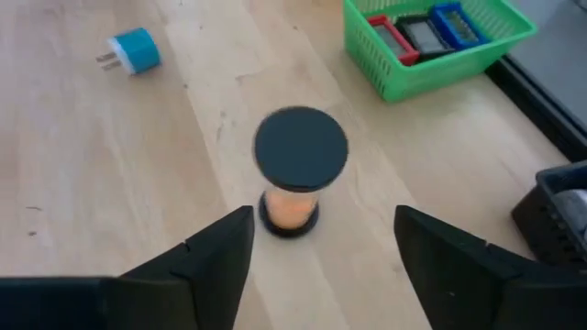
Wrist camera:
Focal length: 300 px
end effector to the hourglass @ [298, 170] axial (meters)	0.03
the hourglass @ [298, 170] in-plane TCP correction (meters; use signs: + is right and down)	-0.01, -0.01
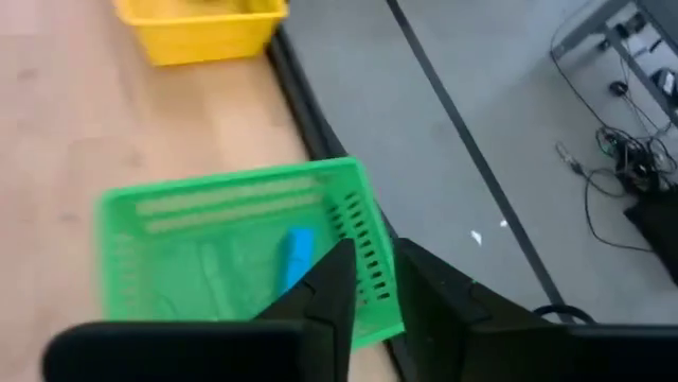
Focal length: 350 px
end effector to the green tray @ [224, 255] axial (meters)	0.10
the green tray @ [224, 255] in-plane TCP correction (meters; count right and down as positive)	-0.08, 0.06
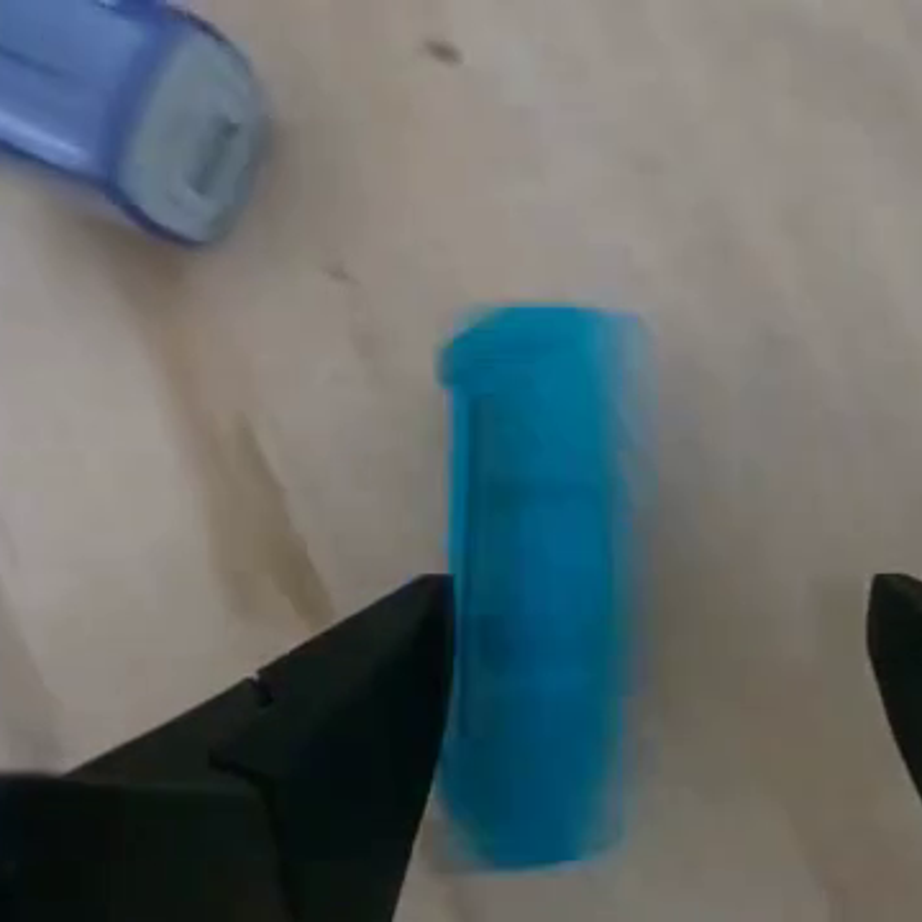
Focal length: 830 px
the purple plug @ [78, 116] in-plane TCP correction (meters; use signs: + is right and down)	-0.07, -0.06
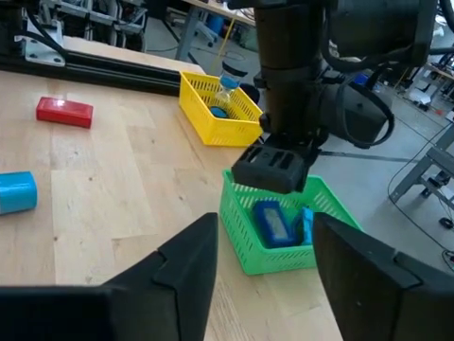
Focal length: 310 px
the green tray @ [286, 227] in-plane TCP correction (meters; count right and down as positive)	0.05, 0.13
